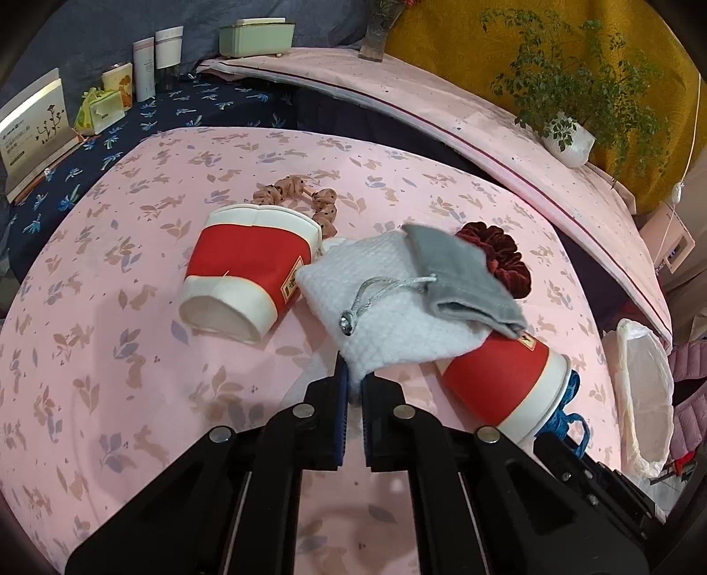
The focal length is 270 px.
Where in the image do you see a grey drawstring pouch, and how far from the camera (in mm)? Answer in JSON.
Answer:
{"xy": [459, 274], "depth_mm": 133}

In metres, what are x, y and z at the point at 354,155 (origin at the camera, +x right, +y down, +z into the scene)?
(0.000, -0.162, 0.307)

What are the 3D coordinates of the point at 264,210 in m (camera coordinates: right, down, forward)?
(-0.061, -0.052, 0.172)

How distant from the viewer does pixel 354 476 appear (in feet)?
0.41

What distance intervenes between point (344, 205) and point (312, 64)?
0.57 meters

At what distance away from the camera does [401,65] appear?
0.80 m

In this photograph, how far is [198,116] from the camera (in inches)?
15.18

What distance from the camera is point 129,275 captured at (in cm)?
16.3

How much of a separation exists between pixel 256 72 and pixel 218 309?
2.114ft

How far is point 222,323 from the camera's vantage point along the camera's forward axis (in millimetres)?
137

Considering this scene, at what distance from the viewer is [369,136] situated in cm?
51.4

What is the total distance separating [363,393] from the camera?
95 millimetres

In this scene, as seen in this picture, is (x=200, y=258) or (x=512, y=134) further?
(x=512, y=134)

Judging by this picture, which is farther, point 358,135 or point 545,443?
point 358,135

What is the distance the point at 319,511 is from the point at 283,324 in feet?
0.38

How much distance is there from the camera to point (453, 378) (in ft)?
0.47

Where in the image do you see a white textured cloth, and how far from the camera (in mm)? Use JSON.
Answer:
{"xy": [389, 309], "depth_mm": 123}

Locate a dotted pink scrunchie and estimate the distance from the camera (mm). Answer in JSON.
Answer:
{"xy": [305, 199], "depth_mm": 238}

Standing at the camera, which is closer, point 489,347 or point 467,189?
point 489,347

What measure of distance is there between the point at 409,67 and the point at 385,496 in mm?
1208

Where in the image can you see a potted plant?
(570, 137)
